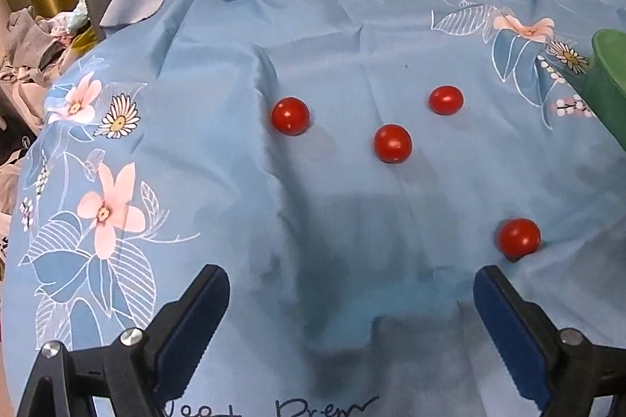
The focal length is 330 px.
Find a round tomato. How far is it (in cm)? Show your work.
Pixel: (394, 145)
Edges: (373, 143), (412, 143)
Apparent size = 412 - 373 = 39 px
Real size ~ 2.8 cm
Distance from the camera = focal length * real size / apparent size = 330 * 2.8 / 39 = 23.7 cm
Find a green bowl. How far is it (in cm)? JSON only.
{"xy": [625, 63], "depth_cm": 27.6}
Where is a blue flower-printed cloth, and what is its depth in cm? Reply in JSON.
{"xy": [353, 390], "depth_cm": 13.9}
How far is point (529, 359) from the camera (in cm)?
6.6
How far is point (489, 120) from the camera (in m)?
0.27
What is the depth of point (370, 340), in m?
0.15
